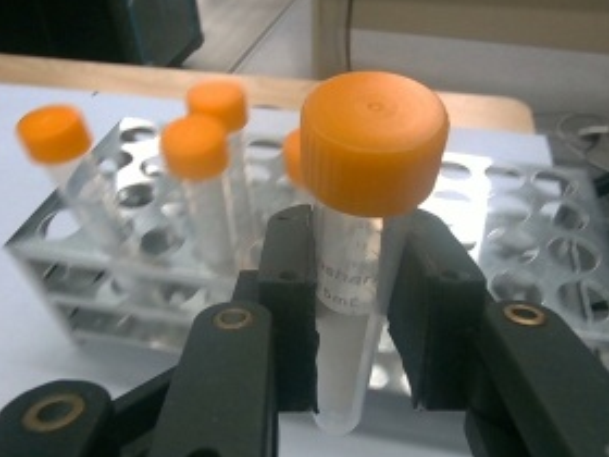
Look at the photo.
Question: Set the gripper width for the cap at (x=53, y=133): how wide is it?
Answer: 0.020 m

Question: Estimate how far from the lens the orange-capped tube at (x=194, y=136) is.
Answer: 0.145 m

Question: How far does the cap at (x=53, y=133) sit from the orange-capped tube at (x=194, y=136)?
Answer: 0.047 m

